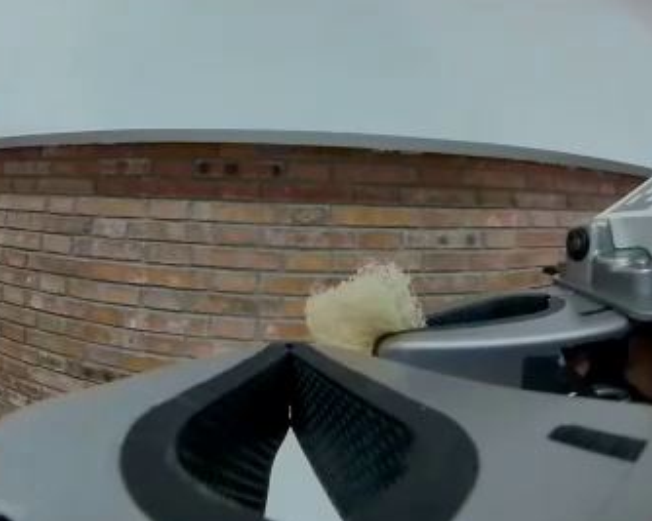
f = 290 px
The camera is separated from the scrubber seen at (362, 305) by 13.5 centimeters.
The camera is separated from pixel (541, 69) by 63.0 centimeters.
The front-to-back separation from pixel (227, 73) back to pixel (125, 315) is 12.9 centimeters.
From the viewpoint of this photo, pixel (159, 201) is 68.6 centimeters away.
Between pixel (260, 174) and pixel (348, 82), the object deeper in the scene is pixel (260, 174).
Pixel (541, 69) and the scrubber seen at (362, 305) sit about 93.8 centimeters from each other.
